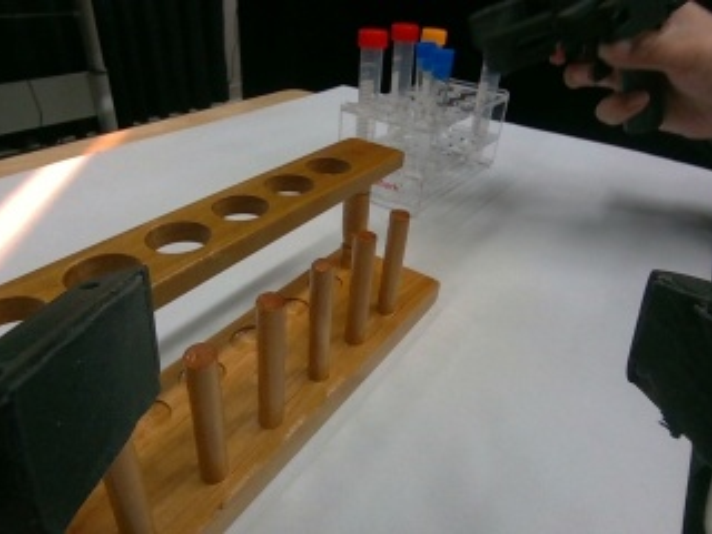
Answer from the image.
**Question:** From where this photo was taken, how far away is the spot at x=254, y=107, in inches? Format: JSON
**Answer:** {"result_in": 26.7}

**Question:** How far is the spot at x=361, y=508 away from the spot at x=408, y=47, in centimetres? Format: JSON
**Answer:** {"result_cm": 34.0}

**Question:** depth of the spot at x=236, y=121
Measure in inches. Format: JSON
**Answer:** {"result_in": 22.0}

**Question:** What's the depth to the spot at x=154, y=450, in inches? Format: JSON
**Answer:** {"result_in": 6.9}

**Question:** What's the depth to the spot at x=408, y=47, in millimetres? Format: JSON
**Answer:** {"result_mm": 387}

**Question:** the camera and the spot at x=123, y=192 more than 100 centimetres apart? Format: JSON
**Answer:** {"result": false}

